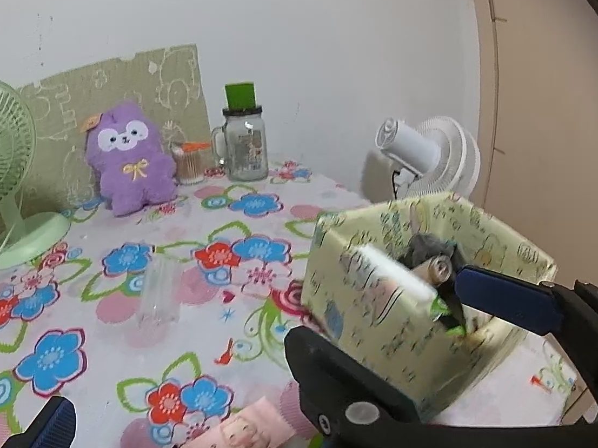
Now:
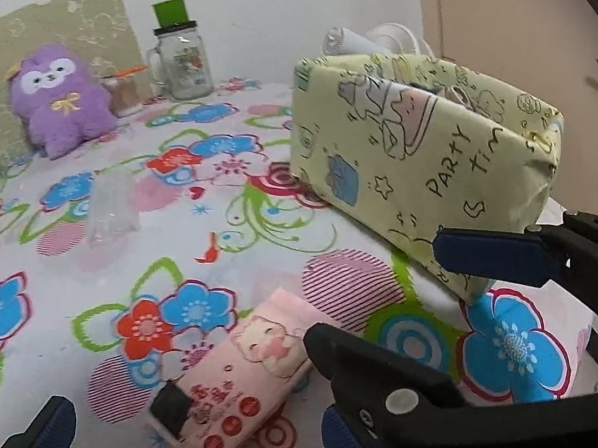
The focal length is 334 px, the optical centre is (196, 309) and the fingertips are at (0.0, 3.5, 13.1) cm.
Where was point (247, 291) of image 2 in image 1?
[243, 393]
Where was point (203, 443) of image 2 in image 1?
out of view
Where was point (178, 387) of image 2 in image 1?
out of view
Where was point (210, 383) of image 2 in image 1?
out of view
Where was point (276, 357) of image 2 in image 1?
[245, 446]
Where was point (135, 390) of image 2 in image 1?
[152, 444]
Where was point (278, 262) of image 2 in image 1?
[269, 376]
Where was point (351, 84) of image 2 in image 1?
[348, 258]
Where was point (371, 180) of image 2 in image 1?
[350, 329]
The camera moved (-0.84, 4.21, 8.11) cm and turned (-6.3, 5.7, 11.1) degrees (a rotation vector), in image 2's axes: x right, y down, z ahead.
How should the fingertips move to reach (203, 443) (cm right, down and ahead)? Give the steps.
Same point in image 1: out of view, so can't triangulate
Depth by eye ≈ 12.8 cm
Right of the camera ≈ 0.3 cm
Down from the camera ≈ 5.5 cm
Offset = (right, down, depth) - fingertips = (0.3, 5.5, 12.8) - (0.0, 3.5, 13.1) = (0.3, 2.0, -0.3) cm
If I closed now, would that point be between the fingertips? no
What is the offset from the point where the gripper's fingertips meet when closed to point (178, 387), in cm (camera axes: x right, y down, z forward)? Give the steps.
Same point in image 1: out of view, so can't triangulate
Depth by eye ≈ 14.4 cm
Right of the camera = (x - centre x) × depth / focal length = (178 - 196) × 14.4 / 334 = -0.8 cm
Down from the camera = (y - centre y) × depth / focal length = (387 - 309) × 14.4 / 334 = 3.4 cm
Offset = (right, down, depth) - fingertips = (-0.8, 3.4, 14.4) - (0.0, 3.5, 13.1) = (-0.8, -0.1, 1.3) cm
If I closed now, would that point be between the fingertips? maybe
